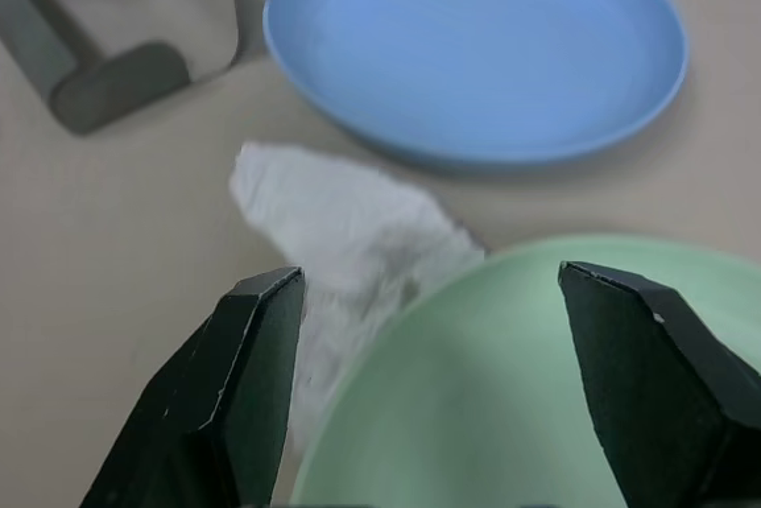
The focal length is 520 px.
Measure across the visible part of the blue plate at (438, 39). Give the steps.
Physical size ~ 18.3 cm
Opposite edges: (265, 33), (688, 50)
Size in the image = sqrt((688 - 265)**2 + (50 - 33)**2) = 423 px
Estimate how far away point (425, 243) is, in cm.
16.5
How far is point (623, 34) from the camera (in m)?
0.257
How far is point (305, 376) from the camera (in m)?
0.150
